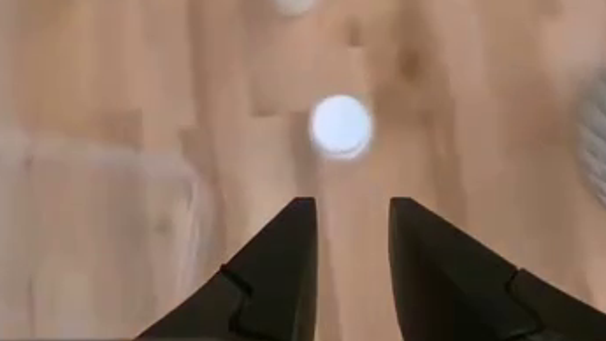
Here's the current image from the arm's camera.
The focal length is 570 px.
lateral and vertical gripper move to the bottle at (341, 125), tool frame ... right: 1 cm, down: 8 cm
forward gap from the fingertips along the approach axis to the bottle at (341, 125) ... 28 cm
